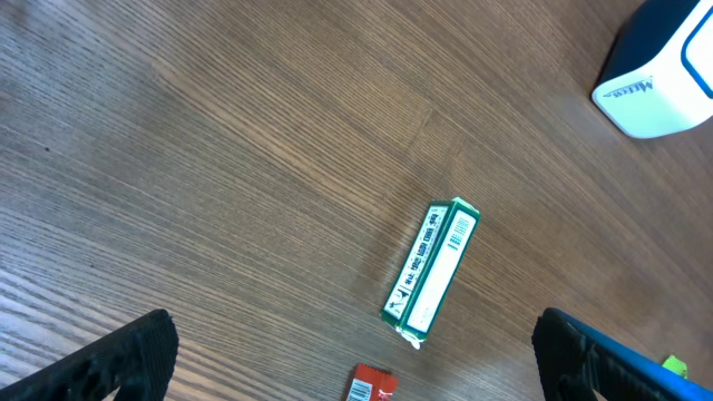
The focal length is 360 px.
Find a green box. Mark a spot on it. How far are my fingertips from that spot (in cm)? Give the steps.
Where the fingertips would meet: at (353, 329), depth ≈ 9.5 cm
Green box: at (414, 301), depth ≈ 23.6 cm
Ahead = object depth - fingertip depth = 23.6 - 9.5 = 14.1 cm
Right of the fingertips ≈ 3.9 cm
Down from the fingertips ≈ 3.2 cm
Straight-line distance = √(ahead² + right² + down²) = √(14.1² + 3.9² + 3.2²) = 15.0 cm
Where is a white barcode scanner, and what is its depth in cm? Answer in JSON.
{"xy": [652, 94], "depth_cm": 30.8}
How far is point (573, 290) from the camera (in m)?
0.34
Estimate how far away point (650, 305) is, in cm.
38.7
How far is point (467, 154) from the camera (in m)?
0.29
